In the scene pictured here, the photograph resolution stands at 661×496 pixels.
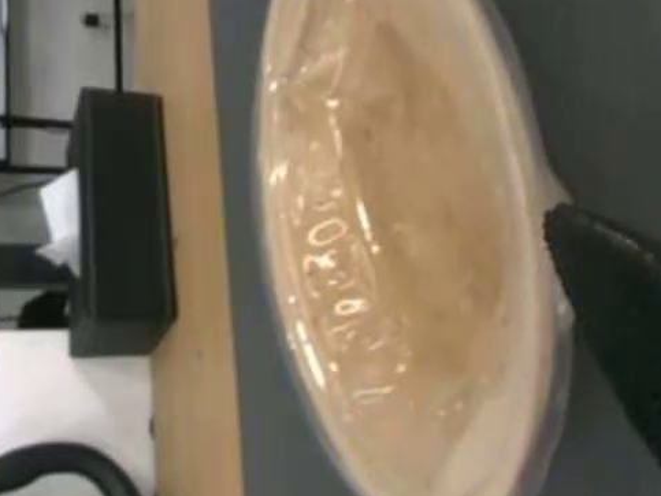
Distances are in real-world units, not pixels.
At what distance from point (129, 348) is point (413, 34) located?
1.766 ft

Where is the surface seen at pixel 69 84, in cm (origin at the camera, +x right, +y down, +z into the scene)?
(-135.0, -63.5, 324.3)

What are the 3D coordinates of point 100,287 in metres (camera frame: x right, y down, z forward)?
(-0.231, 0.030, 0.644)

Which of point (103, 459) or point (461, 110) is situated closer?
point (461, 110)

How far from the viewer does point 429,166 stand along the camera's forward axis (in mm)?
280

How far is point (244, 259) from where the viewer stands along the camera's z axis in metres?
0.530

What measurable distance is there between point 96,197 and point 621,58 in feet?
1.764

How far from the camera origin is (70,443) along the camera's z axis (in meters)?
0.661

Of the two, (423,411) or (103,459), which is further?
(103,459)

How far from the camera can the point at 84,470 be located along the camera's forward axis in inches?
26.07

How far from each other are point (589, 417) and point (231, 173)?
13.77 inches

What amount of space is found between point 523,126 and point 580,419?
105 mm

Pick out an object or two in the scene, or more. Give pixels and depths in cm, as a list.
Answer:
- container [403, 228]: 29.3 cm

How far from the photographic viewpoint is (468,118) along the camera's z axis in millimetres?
241

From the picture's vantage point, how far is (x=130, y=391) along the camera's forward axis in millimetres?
763

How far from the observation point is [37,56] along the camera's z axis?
3184 millimetres

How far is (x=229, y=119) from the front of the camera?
56.4 centimetres

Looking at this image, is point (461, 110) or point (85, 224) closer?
point (461, 110)
